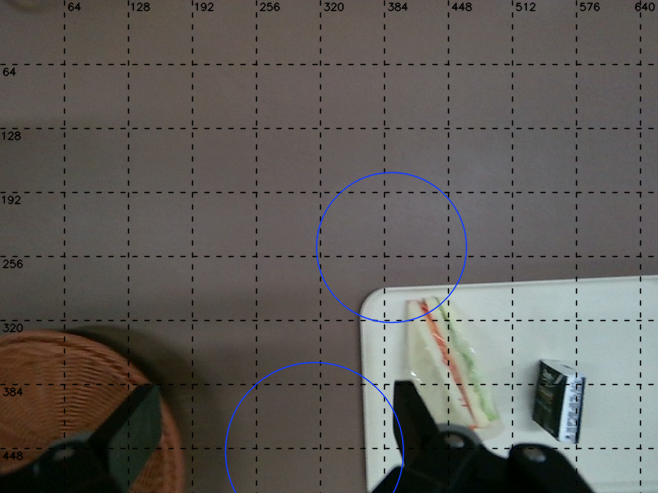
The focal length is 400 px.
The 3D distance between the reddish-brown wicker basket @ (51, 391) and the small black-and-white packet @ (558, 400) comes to 56 cm.
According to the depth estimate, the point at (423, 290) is 46 cm from the camera.
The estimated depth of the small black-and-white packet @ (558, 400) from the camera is 42 cm.
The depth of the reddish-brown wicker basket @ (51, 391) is 45 cm.
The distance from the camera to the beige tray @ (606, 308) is 46 cm.
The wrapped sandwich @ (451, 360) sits 46 cm from the camera.
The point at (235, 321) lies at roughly 46 cm from the camera.
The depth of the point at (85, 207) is 46 cm.
